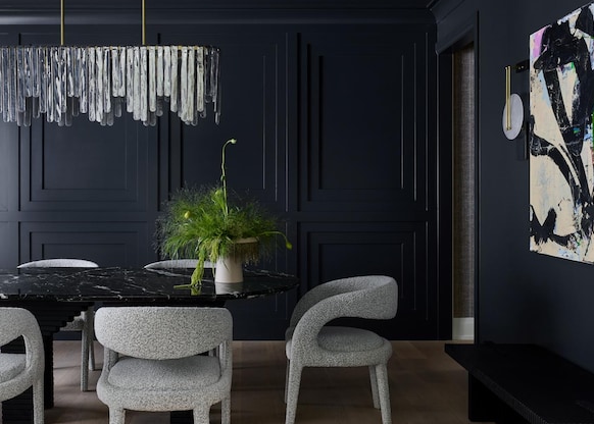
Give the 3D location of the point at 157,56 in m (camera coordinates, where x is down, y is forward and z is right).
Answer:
(-0.79, 3.83, -0.71)

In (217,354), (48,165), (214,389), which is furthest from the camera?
(48,165)

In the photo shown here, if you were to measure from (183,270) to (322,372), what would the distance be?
46.5 inches

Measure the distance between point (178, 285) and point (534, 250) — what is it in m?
1.67

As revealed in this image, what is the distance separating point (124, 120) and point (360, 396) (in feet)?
9.10

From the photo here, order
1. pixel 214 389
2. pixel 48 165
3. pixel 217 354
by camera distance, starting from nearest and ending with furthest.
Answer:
pixel 214 389, pixel 217 354, pixel 48 165

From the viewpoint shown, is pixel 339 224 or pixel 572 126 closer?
pixel 572 126

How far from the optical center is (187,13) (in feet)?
18.3

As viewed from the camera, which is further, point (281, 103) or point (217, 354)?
point (281, 103)

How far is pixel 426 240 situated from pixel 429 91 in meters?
1.11

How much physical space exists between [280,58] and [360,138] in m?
0.84

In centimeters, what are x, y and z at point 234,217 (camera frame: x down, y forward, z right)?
(3, 353, -29)

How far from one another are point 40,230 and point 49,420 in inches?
86.9

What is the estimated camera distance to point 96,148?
5605mm

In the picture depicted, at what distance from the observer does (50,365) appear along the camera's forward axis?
12.7 ft

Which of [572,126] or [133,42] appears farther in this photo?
[133,42]

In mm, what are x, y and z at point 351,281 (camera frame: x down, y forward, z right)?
(375, 4061, 293)

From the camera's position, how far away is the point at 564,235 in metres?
3.20

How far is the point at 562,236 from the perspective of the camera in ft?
10.6

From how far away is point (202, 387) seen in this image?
2.80m

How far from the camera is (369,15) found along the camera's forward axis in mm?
5620

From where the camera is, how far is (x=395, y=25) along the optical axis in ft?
18.5

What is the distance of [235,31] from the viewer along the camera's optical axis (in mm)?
5621
